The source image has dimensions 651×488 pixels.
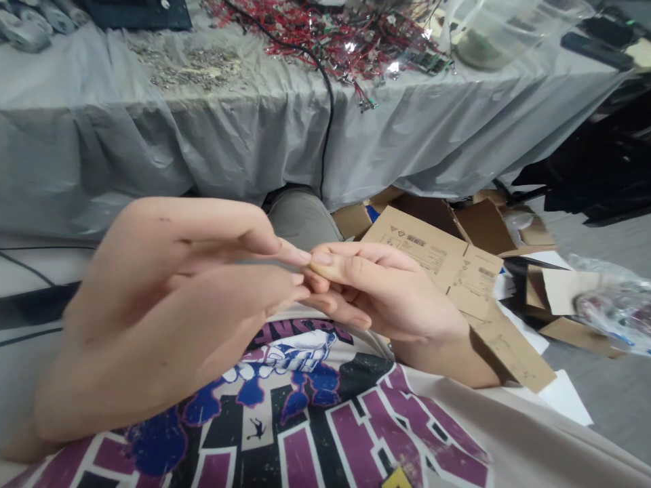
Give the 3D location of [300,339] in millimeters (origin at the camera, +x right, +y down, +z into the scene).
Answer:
(-29, 143, 243)

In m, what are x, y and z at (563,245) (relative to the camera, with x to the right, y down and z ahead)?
(1.486, 0.009, 1.520)

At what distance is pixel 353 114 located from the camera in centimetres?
34.9

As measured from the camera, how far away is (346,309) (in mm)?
143

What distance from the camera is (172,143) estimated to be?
0.313 m

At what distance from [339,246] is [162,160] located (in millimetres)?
362

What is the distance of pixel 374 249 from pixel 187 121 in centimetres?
32.5

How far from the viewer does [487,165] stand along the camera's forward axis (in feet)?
2.431

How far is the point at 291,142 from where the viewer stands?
359mm

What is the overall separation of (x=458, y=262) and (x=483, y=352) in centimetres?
36.9

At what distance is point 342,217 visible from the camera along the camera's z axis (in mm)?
828

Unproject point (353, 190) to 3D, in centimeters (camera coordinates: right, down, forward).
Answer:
(7.9, -20.9, 64.0)

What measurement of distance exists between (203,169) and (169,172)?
0.057m

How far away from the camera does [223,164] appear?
377 millimetres

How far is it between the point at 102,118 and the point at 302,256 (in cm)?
32.1

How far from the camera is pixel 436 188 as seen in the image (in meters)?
0.885

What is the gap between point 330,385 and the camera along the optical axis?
0.619 feet
